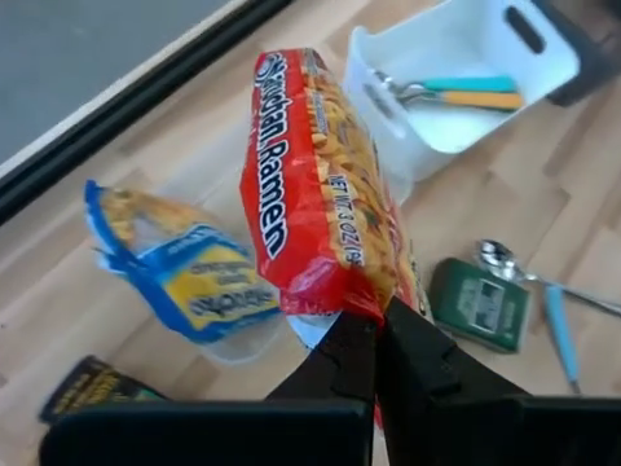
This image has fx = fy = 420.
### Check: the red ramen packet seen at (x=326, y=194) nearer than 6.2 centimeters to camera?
No.

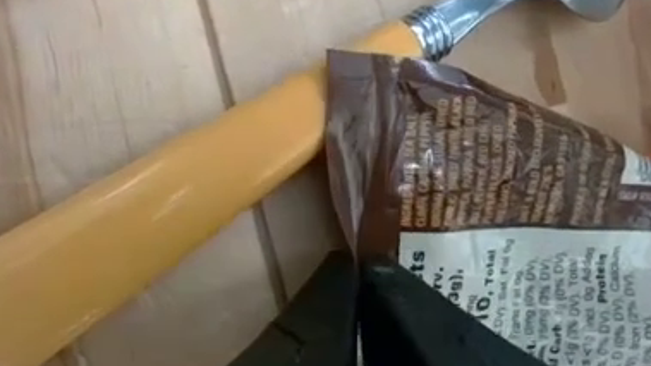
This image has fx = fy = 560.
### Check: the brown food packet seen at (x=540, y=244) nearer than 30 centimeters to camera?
Yes.

